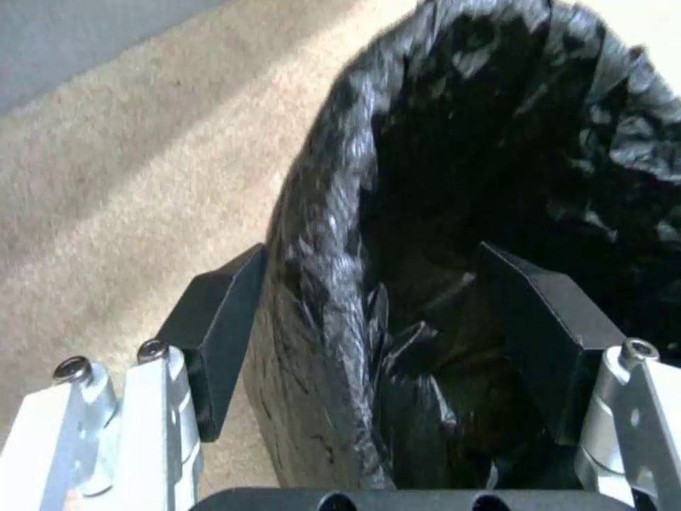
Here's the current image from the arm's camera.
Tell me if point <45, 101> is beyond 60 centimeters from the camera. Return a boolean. False
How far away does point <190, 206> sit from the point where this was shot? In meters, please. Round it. 0.39
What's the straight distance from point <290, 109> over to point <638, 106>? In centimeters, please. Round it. 35
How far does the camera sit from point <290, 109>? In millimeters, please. 447
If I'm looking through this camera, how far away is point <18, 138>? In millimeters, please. 373
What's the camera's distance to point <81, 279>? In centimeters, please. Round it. 34
